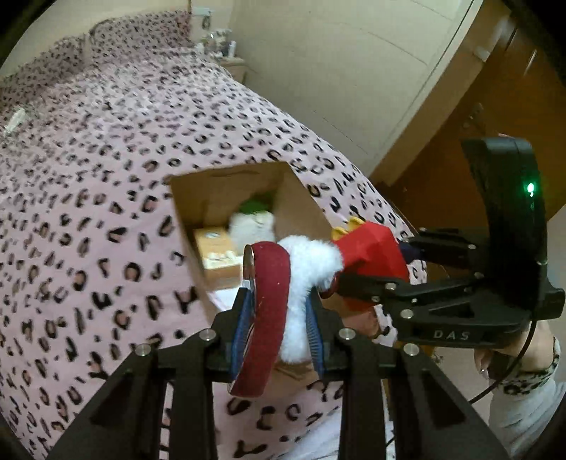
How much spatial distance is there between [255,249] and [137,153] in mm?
467

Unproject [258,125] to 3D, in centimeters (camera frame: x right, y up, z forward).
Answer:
(-5.3, 31.1, 55.1)

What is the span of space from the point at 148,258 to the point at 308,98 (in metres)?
1.247

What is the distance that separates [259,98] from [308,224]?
658mm

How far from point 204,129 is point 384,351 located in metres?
0.576

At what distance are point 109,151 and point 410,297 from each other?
2.003 ft

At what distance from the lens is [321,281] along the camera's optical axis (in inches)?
4.36

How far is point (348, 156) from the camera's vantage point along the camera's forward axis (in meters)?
1.124

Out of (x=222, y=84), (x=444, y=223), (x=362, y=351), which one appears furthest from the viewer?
(x=444, y=223)

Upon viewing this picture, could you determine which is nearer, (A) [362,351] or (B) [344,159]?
(A) [362,351]

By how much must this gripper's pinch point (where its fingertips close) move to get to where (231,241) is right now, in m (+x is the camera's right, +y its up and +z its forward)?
(-0.063, 0.029, 0.167)

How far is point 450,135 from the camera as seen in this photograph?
0.908 metres

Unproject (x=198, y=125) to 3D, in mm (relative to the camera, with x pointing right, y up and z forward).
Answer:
(-211, 298, 500)

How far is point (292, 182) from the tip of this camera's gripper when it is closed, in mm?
166

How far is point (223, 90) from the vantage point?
2.137ft

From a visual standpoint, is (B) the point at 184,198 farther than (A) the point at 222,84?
No

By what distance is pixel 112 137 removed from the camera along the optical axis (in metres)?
0.409

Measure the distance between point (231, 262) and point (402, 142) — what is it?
4.740 feet

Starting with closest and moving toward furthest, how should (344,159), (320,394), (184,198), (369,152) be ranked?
1. (184,198)
2. (320,394)
3. (344,159)
4. (369,152)

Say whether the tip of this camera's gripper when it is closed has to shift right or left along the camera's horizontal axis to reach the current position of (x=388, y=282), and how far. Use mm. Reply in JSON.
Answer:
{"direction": "right", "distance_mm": 71}

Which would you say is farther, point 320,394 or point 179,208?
point 320,394

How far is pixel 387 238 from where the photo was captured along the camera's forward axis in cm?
14.6

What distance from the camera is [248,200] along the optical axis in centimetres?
29.1

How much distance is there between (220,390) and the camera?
0.814 feet

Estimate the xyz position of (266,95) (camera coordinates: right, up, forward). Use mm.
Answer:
(-83, 1037, 1355)

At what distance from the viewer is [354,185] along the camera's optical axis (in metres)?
0.532

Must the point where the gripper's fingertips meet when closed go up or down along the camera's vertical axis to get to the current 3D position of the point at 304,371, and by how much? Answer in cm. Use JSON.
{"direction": "down", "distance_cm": 10.1}
